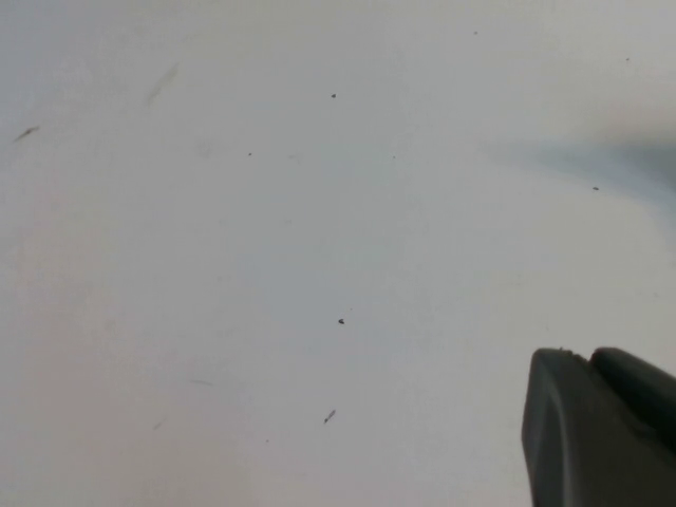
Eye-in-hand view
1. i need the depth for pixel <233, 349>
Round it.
23 centimetres
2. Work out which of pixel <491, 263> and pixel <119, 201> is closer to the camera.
Pixel <491, 263>
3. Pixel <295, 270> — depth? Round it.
25 centimetres
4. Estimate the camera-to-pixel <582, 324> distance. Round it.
23 centimetres
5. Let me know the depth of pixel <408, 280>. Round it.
25 centimetres
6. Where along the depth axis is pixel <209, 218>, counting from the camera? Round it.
28 centimetres
